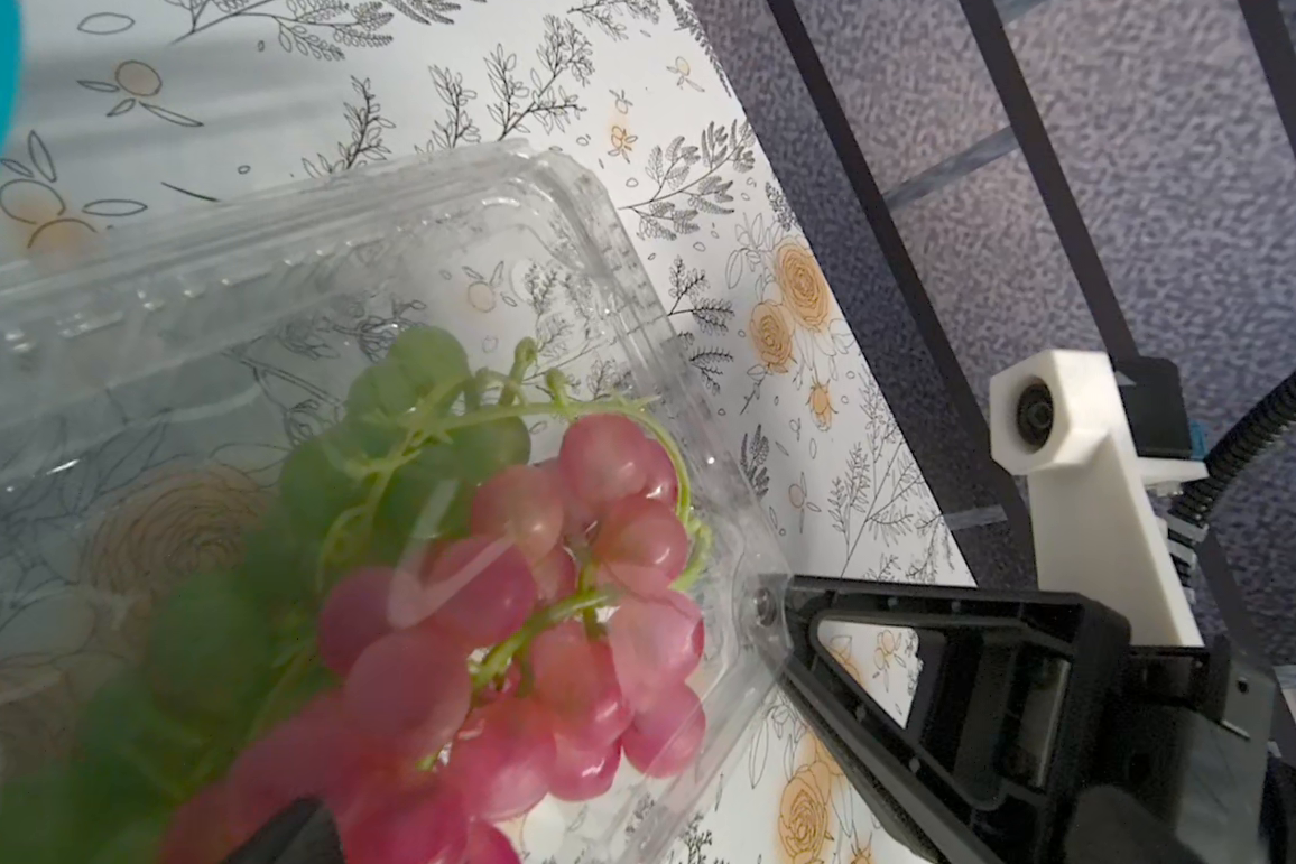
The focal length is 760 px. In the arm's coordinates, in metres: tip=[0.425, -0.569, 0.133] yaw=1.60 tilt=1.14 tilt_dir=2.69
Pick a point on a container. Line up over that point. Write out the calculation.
Container: pixel (610, 279)
Spot straight below the gripper: (349, 820)
Offset right in the picture: about 0.057 m
Offset up in the picture: about 0.155 m
Picture right, in the arm's axes = (cos(yaw), sin(yaw)) = (cos(1.60), sin(1.60)) = (-0.029, 1.000)
Picture up, in the arm's axes = (-sin(yaw), cos(yaw)) = (-1.000, -0.029)
Move = offset right * picture right + offset up * picture up = 0.057 * (-0.029, 1.000) + 0.155 * (-1.000, -0.029) = (-0.157, 0.053) m
Target = tip + move = (0.425, -0.569) + (-0.157, 0.053) = (0.268, -0.516) m
Distance to move = sqrt((-0.157)^2 + 0.053^2) = 0.166 m
Lined up before the move (within 0.02 m)? 0.166 >= 0.02, so no
